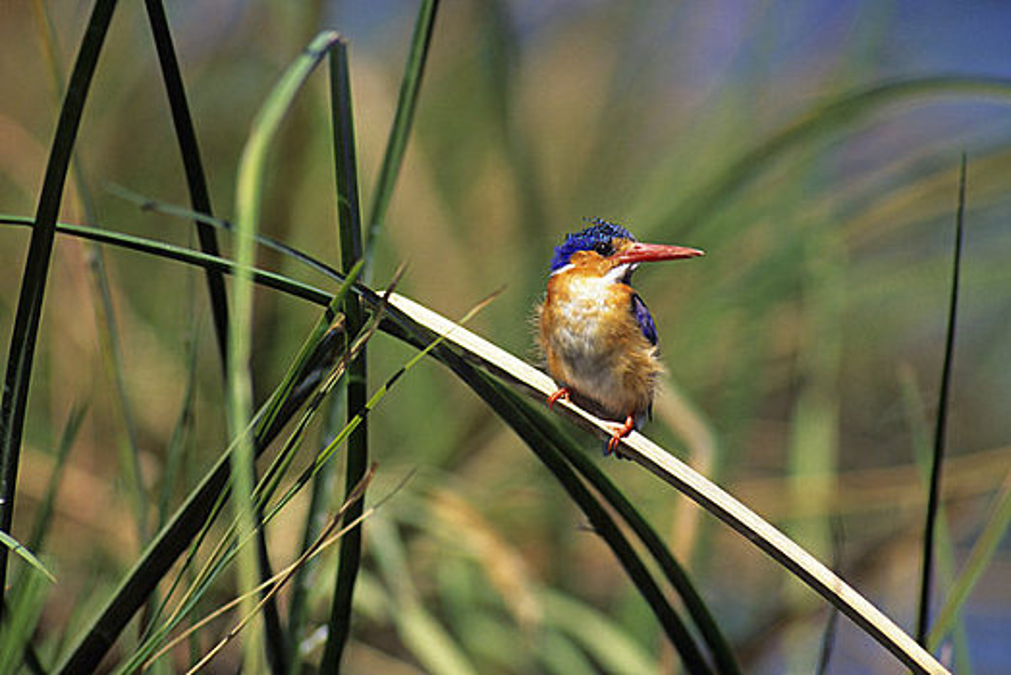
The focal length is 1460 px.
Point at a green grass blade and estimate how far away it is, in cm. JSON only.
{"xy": [940, 429], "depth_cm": 57.1}
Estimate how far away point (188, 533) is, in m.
0.520
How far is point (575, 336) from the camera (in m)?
0.676
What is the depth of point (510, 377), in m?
0.542
